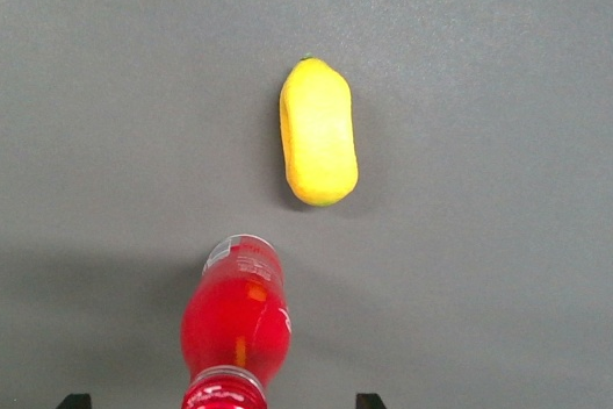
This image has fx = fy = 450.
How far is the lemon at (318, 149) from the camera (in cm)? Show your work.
Actual size ≈ 8.8 cm
Edges: (310, 56), (324, 206)
Size in the image = √((324 − 310)² + (206 − 56)²) = 151 px
Distance from the camera = focal length × actual size / size in the image = 450 × 8.8 / 151 = 26.2 cm
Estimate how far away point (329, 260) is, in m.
0.32
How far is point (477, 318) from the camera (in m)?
0.33
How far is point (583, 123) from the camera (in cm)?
29.5
